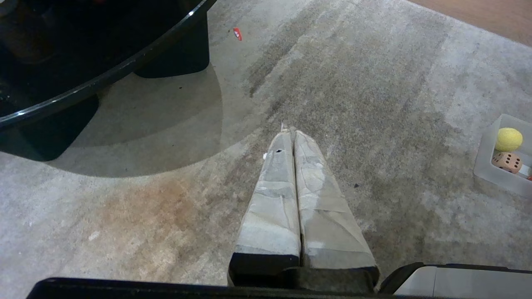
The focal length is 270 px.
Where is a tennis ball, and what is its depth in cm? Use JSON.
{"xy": [508, 142], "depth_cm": 70.9}
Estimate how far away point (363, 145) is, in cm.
77.1
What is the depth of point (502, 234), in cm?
66.5
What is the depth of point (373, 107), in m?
0.824
